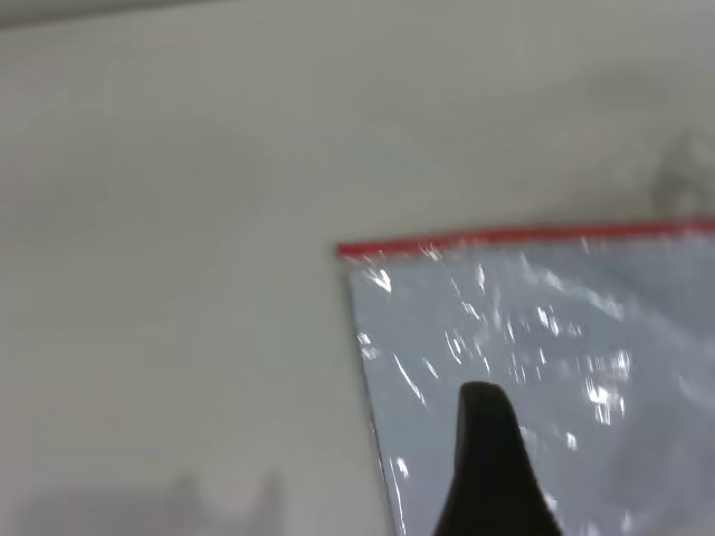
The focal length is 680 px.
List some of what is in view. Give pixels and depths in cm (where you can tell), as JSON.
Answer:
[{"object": "red strip", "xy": [514, 237]}, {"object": "bag", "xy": [627, 369], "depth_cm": 45.9}]

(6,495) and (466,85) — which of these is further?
(466,85)

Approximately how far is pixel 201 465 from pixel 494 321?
0.677ft

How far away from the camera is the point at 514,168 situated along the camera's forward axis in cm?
52.1

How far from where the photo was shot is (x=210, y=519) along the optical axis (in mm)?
405

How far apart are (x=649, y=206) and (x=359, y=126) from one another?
231mm

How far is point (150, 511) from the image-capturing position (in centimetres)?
39.8

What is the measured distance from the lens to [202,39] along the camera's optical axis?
0.508 m

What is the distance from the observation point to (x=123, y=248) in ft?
1.462

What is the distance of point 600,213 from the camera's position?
51.4 cm

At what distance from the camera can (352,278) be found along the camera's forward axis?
46.1 cm

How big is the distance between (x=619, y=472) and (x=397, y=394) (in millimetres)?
149

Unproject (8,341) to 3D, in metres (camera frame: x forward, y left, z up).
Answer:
(0.409, 0.211, -0.039)

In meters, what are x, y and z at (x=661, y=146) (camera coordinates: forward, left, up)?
(0.560, -0.241, 0.105)

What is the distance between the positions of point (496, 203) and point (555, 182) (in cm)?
5.5

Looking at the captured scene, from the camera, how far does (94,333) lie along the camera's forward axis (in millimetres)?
423
